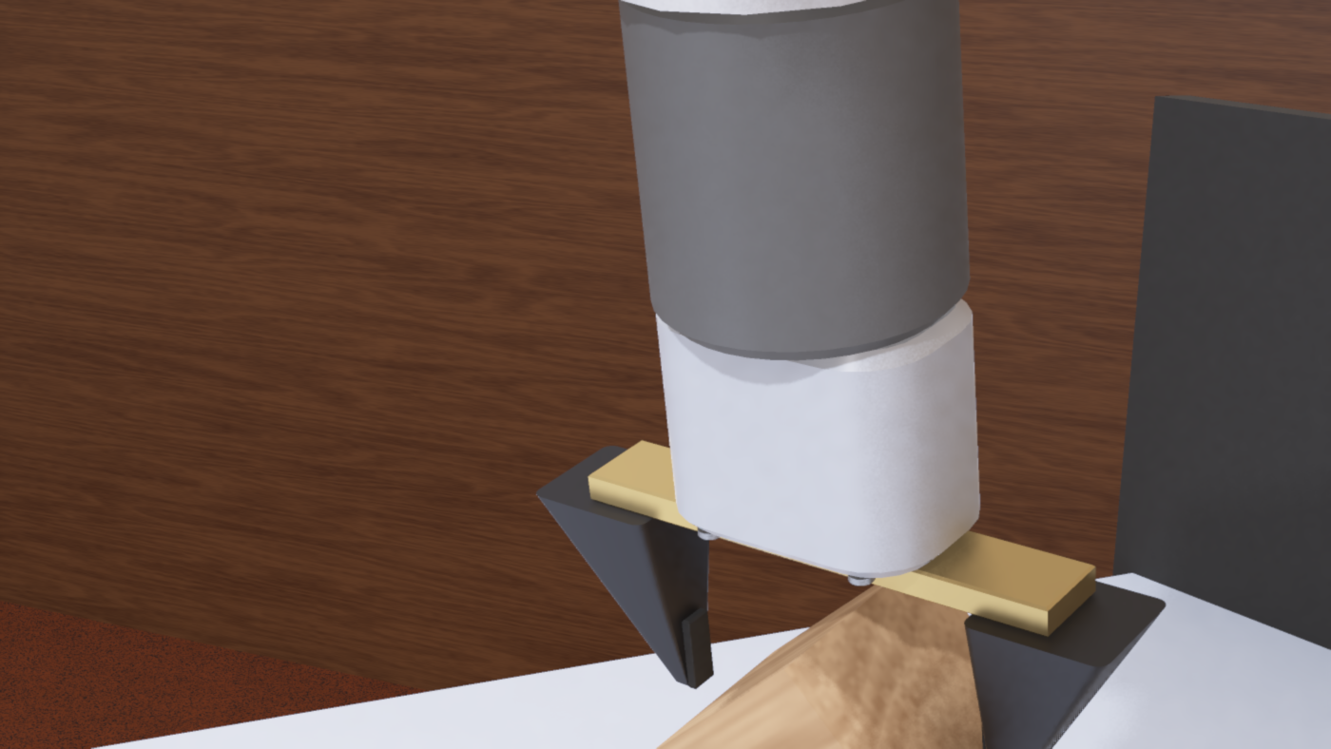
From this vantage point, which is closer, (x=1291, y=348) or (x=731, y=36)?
(x=731, y=36)

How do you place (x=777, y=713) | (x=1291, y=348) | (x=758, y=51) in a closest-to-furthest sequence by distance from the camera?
(x=758, y=51) → (x=777, y=713) → (x=1291, y=348)

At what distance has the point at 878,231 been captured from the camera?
0.361 metres

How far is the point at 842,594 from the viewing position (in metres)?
3.038

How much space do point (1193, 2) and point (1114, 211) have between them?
27.6 centimetres

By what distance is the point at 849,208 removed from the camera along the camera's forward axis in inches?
14.06

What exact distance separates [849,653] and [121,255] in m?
3.177

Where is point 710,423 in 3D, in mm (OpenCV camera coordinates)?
(8, 9, 396)

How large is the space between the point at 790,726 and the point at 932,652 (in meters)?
0.035

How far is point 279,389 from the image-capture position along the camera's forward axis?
3372 millimetres

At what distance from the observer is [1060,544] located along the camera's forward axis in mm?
2894

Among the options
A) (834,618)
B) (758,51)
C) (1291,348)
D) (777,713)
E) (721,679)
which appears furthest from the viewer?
(1291,348)

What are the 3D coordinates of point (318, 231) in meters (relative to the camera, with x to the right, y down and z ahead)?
(-0.520, -0.214, 3.292)

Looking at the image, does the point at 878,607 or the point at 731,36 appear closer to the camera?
the point at 731,36

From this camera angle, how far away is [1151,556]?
0.952 metres

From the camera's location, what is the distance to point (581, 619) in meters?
3.219

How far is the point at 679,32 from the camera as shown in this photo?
35.1 centimetres

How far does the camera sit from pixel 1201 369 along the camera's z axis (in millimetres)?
919

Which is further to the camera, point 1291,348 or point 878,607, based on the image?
point 1291,348

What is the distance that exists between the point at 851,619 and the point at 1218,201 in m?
0.536

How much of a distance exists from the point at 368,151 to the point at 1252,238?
2.452 meters

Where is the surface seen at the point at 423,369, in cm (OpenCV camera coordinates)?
(-35.8, -0.8, 325.7)

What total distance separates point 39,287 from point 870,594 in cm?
327.9
